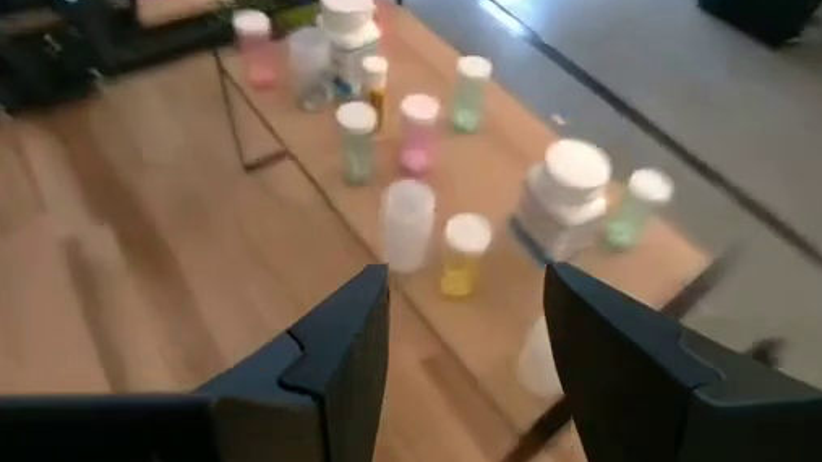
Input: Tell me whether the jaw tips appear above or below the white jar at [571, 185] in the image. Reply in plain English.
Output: In the image, the jaw tips are below the white jar at [571, 185].
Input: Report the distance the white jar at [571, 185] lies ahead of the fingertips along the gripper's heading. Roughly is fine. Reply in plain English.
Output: The forward offset of the white jar at [571, 185] from the gripper's fingertips along the approach axis is 19cm.
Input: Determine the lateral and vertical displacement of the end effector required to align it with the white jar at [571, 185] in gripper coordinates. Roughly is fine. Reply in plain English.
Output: The alignment correction needed for the white jar at [571, 185] in the gripper's own frame is 7cm to the right and 5cm down.
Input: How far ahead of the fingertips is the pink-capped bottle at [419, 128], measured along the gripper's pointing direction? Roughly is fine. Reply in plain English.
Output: Along the gripper's pointing direction, the pink-capped bottle at [419, 128] lies ahead of the fingertips by 27cm.
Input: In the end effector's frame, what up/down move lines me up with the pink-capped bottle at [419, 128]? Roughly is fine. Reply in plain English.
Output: In the gripper's frame, the vertical correction needed to align with the pink-capped bottle at [419, 128] is 3cm down.
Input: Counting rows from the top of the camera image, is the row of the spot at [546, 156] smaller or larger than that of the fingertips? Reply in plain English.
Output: The row number is smaller for the spot at [546, 156].
